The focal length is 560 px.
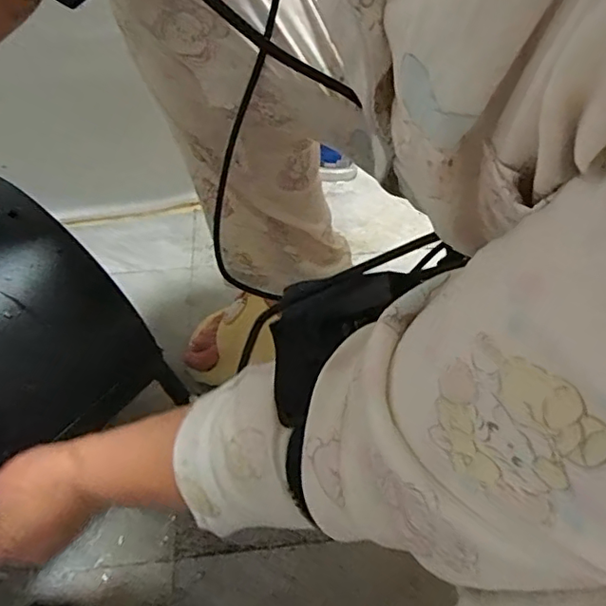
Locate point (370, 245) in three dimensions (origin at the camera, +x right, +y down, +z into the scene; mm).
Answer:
(105, -88, 851)

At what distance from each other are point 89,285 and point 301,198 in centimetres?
21.2

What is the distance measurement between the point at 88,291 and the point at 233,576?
1.053ft

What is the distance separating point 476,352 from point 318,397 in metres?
0.122

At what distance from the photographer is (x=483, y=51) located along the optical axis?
12.8 cm

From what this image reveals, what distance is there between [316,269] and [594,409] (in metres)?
0.515

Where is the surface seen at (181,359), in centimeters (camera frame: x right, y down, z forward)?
(-14.7, 7.0, 69.9)

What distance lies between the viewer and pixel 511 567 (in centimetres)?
14.7

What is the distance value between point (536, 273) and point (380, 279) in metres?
0.159

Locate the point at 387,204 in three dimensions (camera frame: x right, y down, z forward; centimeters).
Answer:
(13.3, -15.4, 87.2)

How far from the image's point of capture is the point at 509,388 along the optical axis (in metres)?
0.122

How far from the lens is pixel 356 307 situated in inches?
10.98

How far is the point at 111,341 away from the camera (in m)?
0.485

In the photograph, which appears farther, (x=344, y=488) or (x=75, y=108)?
(x=75, y=108)

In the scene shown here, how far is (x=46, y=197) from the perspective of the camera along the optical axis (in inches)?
32.44

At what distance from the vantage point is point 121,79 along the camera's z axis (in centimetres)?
82.6

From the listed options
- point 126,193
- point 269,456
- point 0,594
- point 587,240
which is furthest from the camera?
point 126,193

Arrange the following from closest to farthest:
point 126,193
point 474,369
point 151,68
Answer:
1. point 474,369
2. point 151,68
3. point 126,193

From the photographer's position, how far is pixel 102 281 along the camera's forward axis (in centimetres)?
47.2

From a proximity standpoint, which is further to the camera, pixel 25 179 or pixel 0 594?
pixel 25 179

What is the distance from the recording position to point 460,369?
14.2 cm

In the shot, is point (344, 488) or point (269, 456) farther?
point (269, 456)

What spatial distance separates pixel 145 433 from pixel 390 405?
222 millimetres
